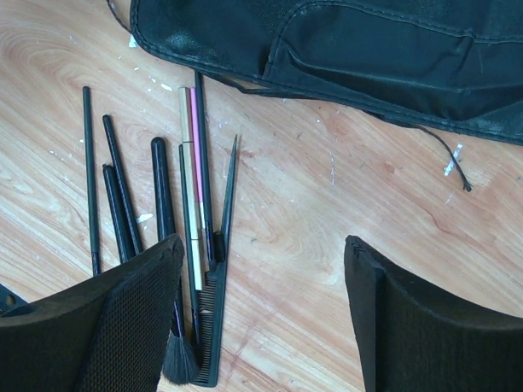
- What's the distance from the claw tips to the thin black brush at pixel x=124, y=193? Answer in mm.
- My estimate: 175 mm.
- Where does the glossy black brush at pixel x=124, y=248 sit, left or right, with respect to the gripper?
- Pretty sure it's left.
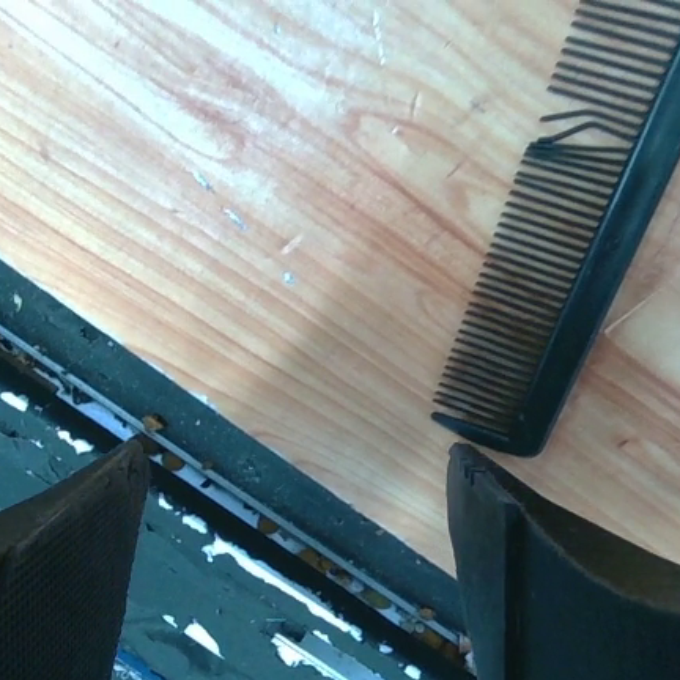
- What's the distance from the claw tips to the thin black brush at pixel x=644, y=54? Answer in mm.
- My estimate: 101 mm.
